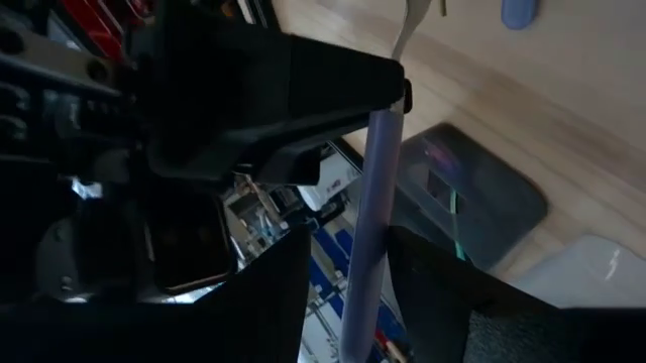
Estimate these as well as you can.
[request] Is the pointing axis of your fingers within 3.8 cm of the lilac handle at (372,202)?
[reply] Yes.
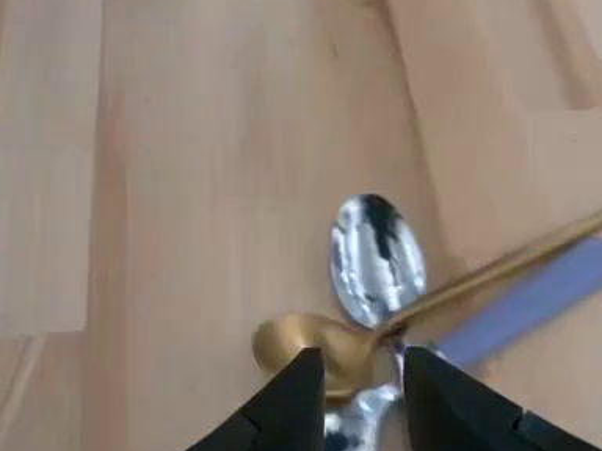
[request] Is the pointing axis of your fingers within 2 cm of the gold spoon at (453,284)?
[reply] No.
